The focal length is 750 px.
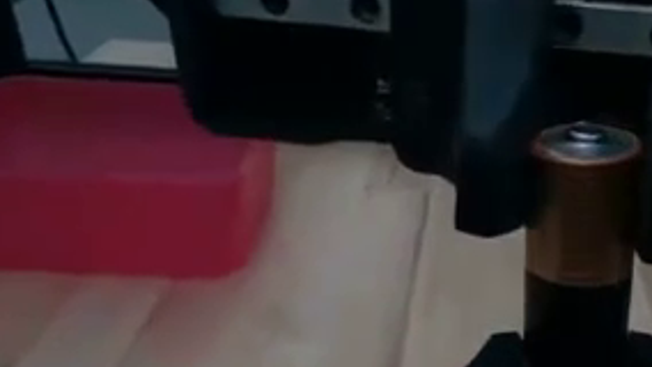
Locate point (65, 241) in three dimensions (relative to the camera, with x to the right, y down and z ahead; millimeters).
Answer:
(-136, 33, 439)

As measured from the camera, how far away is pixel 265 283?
0.435m

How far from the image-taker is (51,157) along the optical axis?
54.2cm

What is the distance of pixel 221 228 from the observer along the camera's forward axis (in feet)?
1.388

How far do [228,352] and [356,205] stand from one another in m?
0.154

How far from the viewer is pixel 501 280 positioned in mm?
424

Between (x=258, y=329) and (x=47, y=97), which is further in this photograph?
(x=47, y=97)

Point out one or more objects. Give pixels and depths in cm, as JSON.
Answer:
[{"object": "battery", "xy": [581, 322], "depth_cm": 8.4}]

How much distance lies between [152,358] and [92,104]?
0.211 metres

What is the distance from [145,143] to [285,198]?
9.9 centimetres

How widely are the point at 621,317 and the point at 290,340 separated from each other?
1.036 feet

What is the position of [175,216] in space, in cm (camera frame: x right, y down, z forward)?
(-7.6, 1.9, 42.1)

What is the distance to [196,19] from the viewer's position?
0.163 meters

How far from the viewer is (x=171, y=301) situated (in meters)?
0.425

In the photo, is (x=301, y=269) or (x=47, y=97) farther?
(x=47, y=97)

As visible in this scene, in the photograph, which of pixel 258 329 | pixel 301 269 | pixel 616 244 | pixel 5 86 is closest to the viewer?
pixel 616 244

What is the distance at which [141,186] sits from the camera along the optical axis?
0.413 m

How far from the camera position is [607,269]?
0.082 metres
